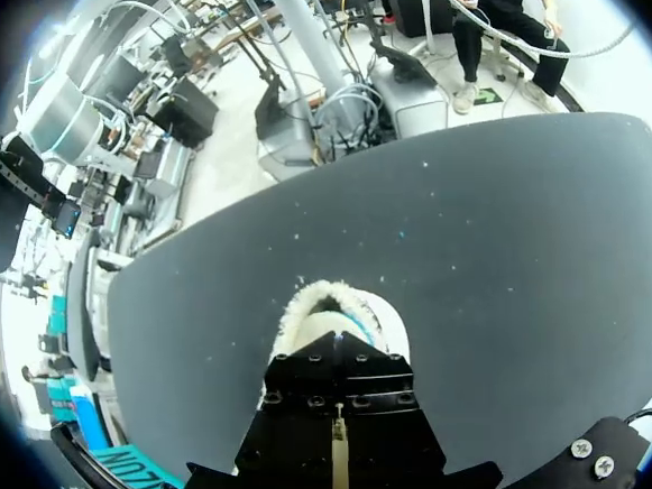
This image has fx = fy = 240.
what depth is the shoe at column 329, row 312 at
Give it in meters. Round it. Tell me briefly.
Around 0.13 meters.

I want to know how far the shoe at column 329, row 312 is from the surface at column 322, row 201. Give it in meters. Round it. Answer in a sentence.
My estimate is 0.11 meters.

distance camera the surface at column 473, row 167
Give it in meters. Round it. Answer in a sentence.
The depth is 0.16 meters.

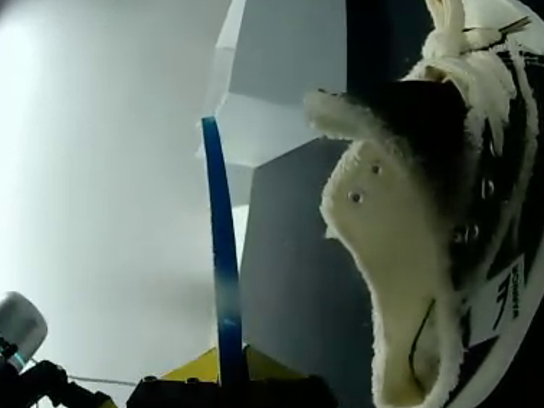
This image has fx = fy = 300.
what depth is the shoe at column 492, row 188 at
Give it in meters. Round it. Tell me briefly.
Around 0.09 meters.

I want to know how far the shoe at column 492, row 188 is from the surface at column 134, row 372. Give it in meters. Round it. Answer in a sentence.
My estimate is 1.79 meters.

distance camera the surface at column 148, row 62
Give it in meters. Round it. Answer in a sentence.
The depth is 1.36 meters.

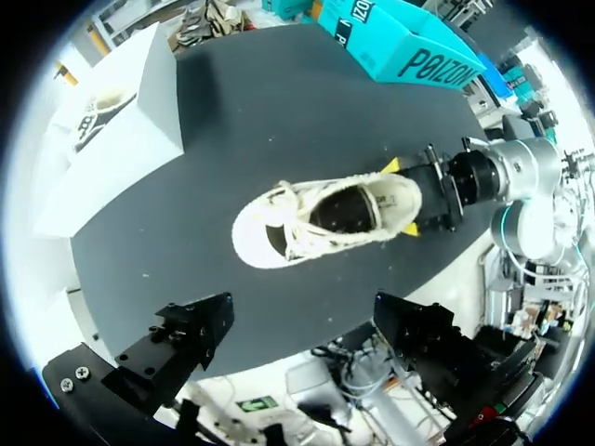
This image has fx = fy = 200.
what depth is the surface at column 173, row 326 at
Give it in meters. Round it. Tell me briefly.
Around 0.06 meters.

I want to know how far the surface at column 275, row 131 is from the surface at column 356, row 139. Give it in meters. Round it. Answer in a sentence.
My estimate is 0.14 meters.

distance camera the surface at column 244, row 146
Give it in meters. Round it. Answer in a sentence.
The depth is 0.27 meters.

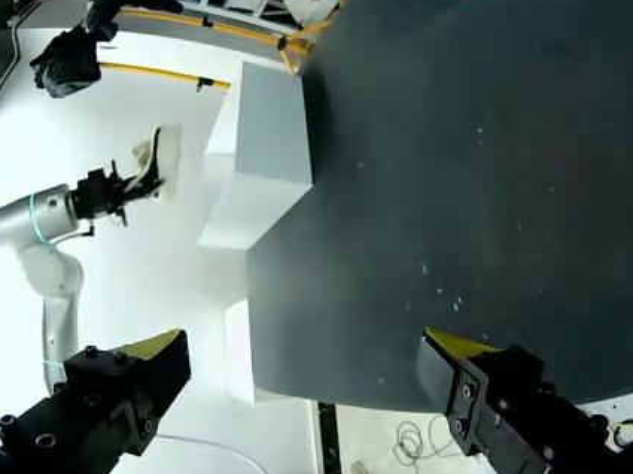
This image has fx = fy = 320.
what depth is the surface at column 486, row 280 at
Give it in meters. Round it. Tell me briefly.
Around 0.24 meters.

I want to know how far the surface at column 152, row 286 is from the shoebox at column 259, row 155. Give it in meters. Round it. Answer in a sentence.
My estimate is 1.24 meters.

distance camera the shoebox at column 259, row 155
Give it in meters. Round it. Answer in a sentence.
The depth is 0.51 meters.

